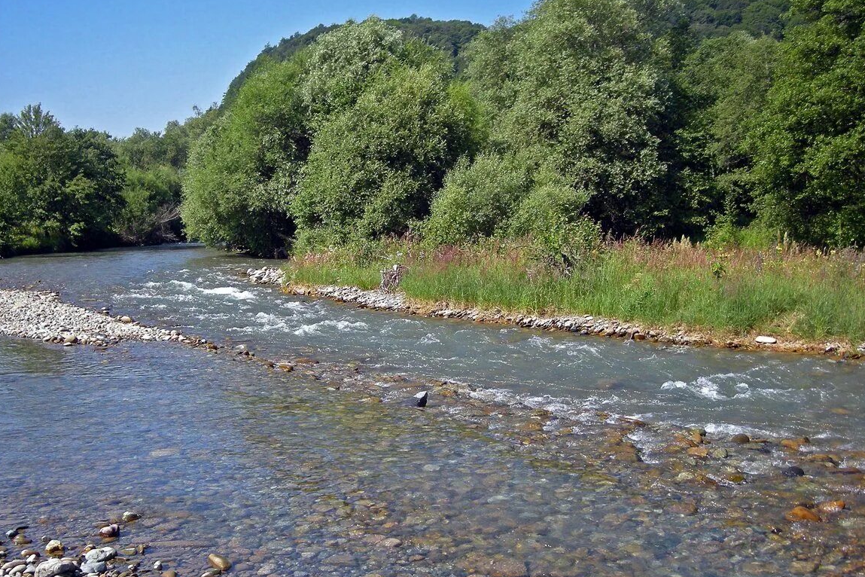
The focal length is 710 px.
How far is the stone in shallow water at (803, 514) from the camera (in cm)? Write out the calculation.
Edge pixels: (786, 516), (820, 516)
Real size ≈ 36.5 cm
Size in pixels = 820 - 786 = 34 px
Depth = focal length · real size / size in pixels = 710 · 36.5 / 34 = 762.2 cm
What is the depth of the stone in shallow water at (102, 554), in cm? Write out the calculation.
Edge pixels: (84, 557), (116, 552)
Real size ≈ 31.3 cm
Size in pixels = √((116 - 84)² + (557 - 552)²) = 32 px
Depth = focal length · real size / size in pixels = 710 · 31.3 / 32 = 694.5 cm
